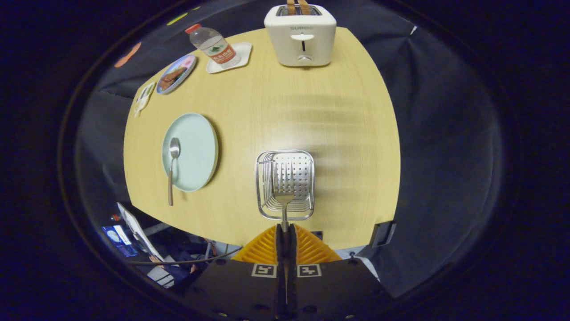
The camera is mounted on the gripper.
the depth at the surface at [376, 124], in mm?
255 mm or so.
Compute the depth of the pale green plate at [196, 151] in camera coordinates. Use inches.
The camera is 11.7 in from the pale green plate at [196, 151].
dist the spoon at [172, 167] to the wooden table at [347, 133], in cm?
They're about 44.0 cm apart.
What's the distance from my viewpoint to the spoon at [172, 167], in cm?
Depth: 29.1 cm.
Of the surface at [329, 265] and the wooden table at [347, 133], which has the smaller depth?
The surface at [329, 265] is nearer the lens.
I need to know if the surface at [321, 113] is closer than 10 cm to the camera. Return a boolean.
false
